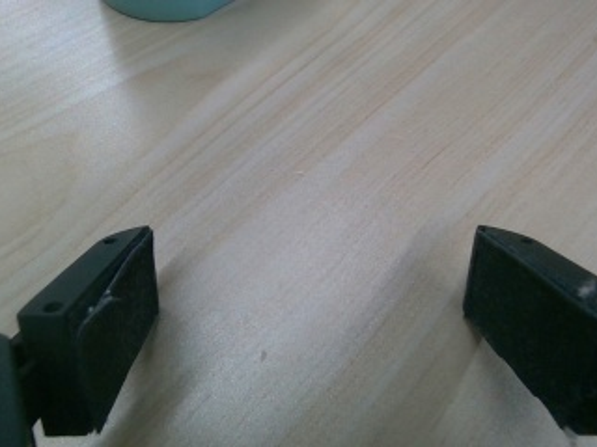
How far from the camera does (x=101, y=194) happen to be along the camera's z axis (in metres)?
0.117

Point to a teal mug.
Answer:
[166,6]

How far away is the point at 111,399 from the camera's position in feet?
0.223

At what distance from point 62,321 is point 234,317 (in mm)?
51

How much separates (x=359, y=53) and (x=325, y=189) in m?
0.064

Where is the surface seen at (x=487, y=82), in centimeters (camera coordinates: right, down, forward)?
(6.8, -5.1, 15.1)

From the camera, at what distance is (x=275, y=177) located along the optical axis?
12.5 cm

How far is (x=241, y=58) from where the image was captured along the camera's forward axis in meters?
0.149

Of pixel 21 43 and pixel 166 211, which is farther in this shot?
pixel 21 43

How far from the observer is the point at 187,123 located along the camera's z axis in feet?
0.434

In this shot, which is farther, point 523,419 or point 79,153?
point 79,153

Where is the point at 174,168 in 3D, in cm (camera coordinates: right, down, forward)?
(-3.9, -1.7, 12.4)

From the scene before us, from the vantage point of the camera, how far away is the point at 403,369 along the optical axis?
3.97 inches

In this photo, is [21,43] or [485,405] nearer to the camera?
[485,405]

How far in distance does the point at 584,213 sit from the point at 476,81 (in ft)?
0.192

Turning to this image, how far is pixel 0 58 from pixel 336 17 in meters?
0.129

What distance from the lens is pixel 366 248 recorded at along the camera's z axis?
0.379 ft

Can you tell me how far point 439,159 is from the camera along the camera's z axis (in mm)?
132
